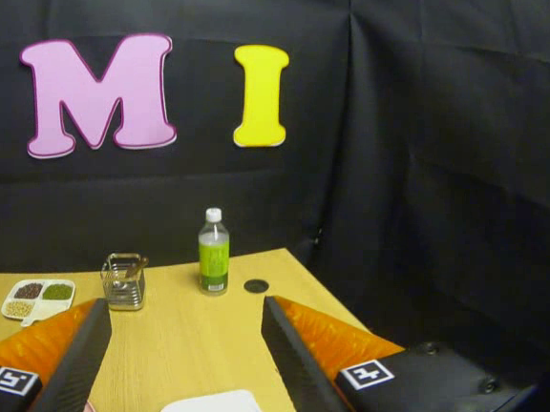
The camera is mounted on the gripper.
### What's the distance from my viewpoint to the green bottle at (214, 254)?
approx. 59.0 cm

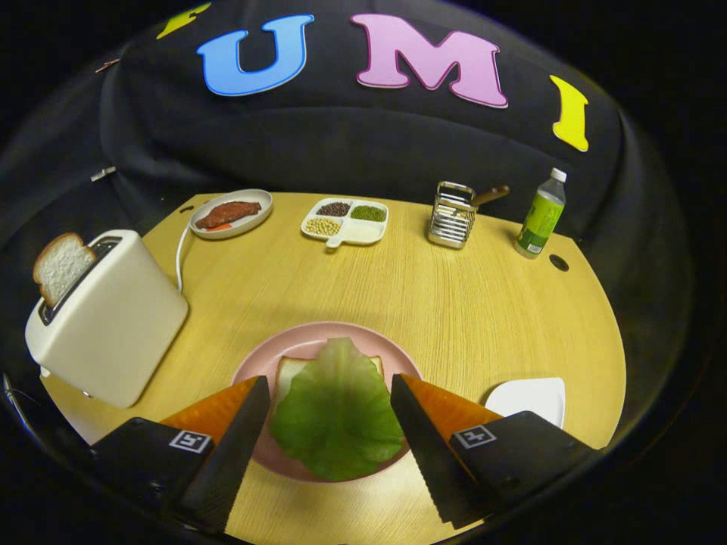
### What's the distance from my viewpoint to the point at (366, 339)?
approx. 27.4 cm

